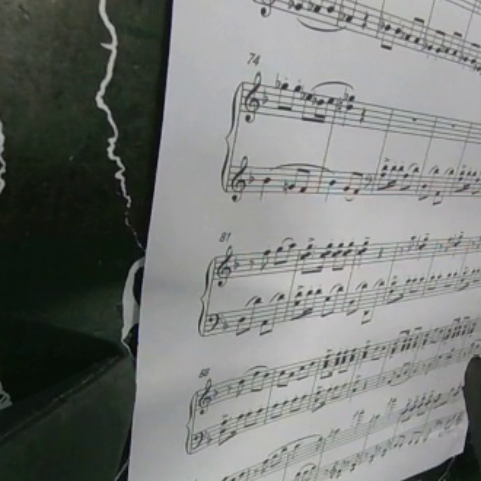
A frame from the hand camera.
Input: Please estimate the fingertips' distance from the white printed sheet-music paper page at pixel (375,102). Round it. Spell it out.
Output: Eight centimetres.
